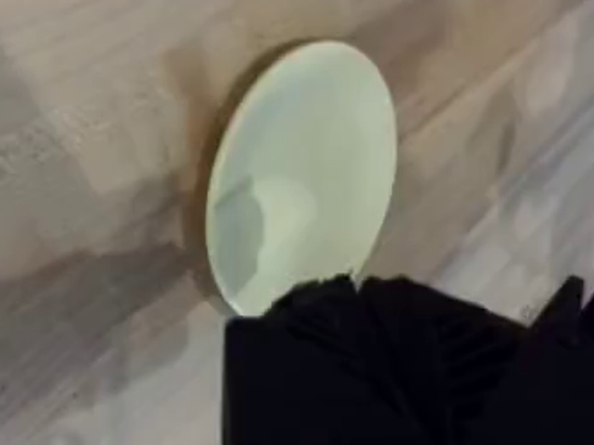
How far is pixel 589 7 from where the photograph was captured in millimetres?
460

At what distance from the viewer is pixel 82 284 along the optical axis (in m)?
0.20

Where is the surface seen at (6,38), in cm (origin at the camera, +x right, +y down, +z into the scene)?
(-7.4, -4.7, 15.8)

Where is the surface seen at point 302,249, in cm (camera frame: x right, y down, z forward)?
(0.2, 1.1, 27.6)

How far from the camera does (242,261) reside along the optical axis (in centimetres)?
24.8

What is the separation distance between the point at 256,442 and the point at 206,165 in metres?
0.12

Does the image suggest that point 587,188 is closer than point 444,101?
No

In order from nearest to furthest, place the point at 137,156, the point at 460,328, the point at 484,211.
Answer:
the point at 460,328 → the point at 137,156 → the point at 484,211

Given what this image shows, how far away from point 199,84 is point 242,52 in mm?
21

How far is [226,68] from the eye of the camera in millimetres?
220

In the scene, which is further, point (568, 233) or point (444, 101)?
point (568, 233)

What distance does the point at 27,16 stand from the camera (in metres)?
0.16

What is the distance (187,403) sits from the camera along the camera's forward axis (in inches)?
9.78

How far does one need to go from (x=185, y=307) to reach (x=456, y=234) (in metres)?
0.21

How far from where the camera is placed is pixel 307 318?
0.554 ft

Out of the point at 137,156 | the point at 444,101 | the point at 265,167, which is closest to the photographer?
the point at 137,156

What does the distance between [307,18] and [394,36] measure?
0.199ft

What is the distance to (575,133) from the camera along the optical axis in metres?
0.51

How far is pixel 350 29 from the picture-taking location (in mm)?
266

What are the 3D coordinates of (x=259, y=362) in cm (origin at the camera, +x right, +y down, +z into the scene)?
(-0.9, 3.3, 15.0)

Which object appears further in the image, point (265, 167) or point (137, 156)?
point (265, 167)

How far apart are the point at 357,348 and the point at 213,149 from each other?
9.5 centimetres

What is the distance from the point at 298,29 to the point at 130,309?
119 mm
